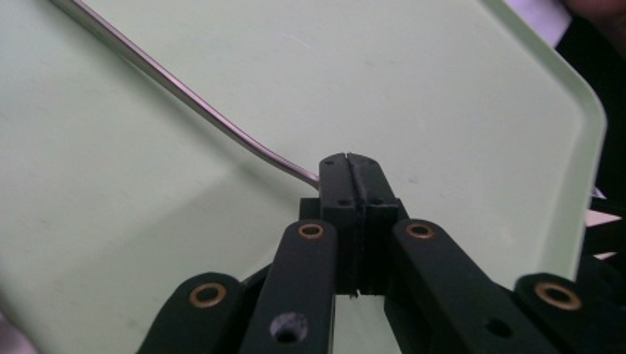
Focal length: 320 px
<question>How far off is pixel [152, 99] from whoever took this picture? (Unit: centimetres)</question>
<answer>12.3 centimeters</answer>
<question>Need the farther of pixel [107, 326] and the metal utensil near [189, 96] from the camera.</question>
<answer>the metal utensil near [189, 96]</answer>
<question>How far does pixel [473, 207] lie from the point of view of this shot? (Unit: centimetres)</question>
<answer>17.4 centimeters</answer>
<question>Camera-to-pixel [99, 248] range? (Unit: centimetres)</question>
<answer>9.7 centimeters</answer>
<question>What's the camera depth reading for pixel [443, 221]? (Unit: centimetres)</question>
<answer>16.1 centimeters</answer>
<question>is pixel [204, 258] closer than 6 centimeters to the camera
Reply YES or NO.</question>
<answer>NO</answer>
